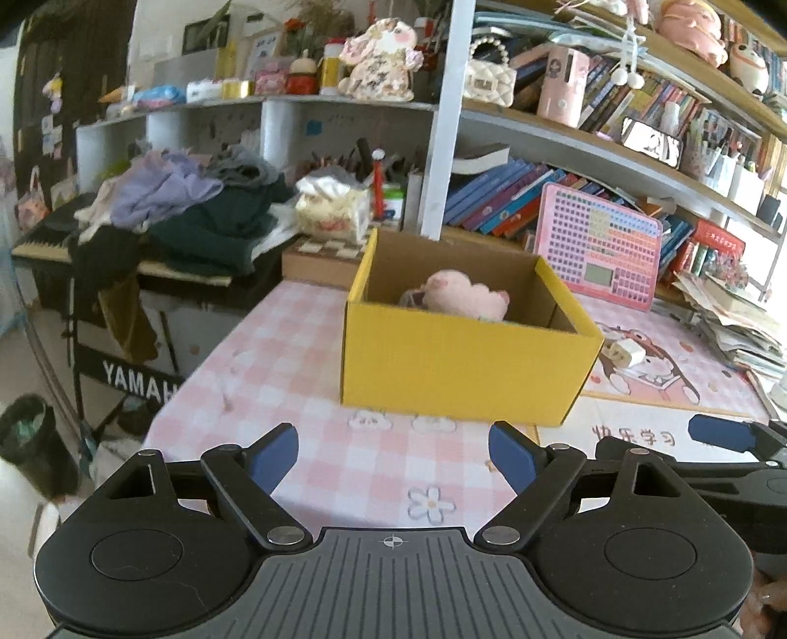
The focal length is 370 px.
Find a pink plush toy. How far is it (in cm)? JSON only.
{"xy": [449, 294], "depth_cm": 42.8}
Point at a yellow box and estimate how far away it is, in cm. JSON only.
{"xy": [523, 369], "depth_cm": 32.2}
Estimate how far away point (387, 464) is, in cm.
30.9
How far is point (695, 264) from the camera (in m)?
0.752
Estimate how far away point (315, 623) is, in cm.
4.0
